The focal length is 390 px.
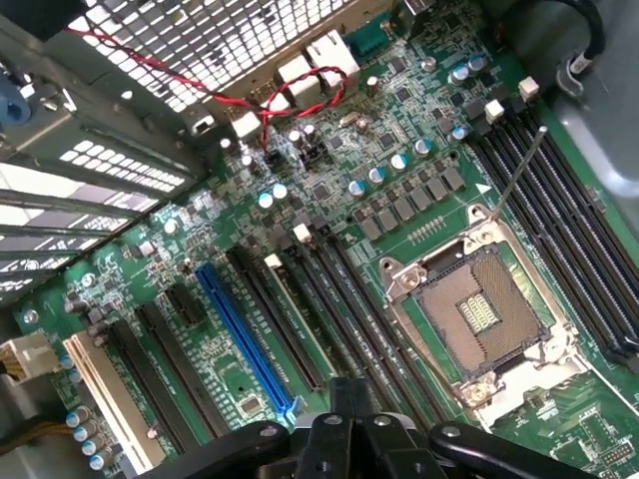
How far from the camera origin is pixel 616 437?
0.207 meters

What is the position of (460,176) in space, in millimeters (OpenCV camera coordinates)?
(77, -37, 214)

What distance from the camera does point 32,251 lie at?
18.7cm

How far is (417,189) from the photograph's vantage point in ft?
0.689

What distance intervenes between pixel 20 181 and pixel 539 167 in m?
0.233

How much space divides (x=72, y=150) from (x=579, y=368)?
0.241 metres

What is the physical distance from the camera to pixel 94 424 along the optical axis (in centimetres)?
22.5

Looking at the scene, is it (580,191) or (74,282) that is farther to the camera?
(74,282)

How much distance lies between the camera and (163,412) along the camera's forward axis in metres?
0.214

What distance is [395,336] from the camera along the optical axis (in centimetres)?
21.3

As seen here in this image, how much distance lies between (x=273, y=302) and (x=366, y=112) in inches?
4.61

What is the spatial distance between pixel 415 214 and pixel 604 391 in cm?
13.8

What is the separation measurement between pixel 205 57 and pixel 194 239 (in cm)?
10.2

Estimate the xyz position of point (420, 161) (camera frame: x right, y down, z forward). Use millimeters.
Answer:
(56, -46, 216)

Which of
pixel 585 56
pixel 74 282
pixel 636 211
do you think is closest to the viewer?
pixel 585 56

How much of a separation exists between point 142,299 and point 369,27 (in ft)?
0.645

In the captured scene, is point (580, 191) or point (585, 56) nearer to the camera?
point (585, 56)

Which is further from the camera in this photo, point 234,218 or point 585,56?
point 234,218

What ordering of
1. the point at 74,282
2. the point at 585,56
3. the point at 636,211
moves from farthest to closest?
the point at 74,282
the point at 636,211
the point at 585,56

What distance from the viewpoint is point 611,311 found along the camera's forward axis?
20.5 centimetres

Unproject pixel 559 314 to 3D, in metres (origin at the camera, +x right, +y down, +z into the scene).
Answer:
(0.129, 0.038, 0.209)

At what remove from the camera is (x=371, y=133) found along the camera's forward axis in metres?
0.218

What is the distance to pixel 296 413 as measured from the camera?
8.22 inches
